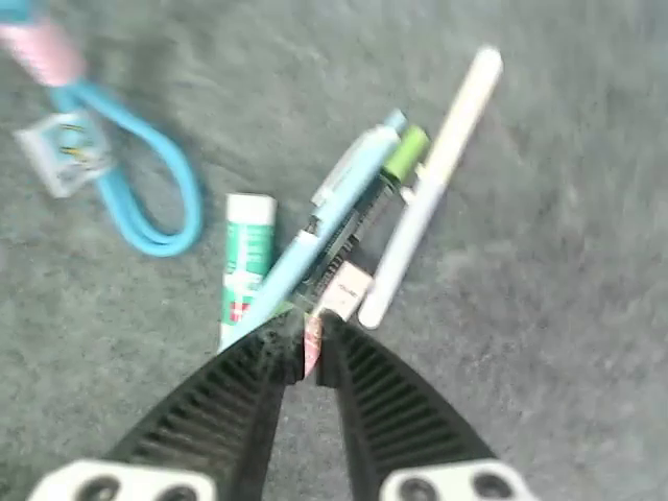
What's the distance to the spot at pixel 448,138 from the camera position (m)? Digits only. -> 0.220
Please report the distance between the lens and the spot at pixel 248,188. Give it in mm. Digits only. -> 224
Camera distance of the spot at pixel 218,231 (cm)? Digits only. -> 22.6
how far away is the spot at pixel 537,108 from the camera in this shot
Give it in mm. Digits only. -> 227
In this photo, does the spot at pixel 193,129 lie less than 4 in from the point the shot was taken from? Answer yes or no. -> no
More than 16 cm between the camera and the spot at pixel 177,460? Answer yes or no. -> no
